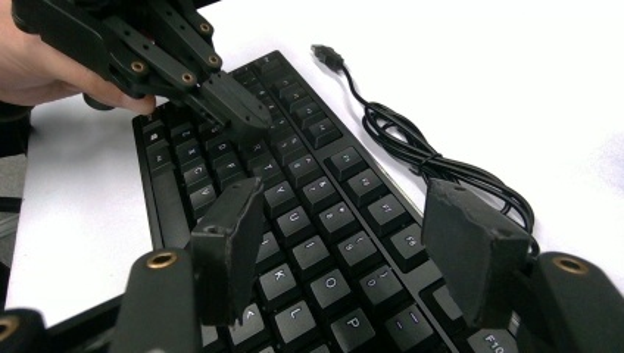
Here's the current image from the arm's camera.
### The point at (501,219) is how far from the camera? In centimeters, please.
Around 7.3 cm.

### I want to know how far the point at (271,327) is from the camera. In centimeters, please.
About 13.6 cm from the camera.

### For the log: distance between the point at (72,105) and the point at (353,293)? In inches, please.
My estimate is 12.6 in.

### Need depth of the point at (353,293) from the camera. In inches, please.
5.4 in.

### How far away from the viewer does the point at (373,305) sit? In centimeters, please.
Its depth is about 12.8 cm.

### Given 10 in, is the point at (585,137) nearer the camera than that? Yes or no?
Yes.

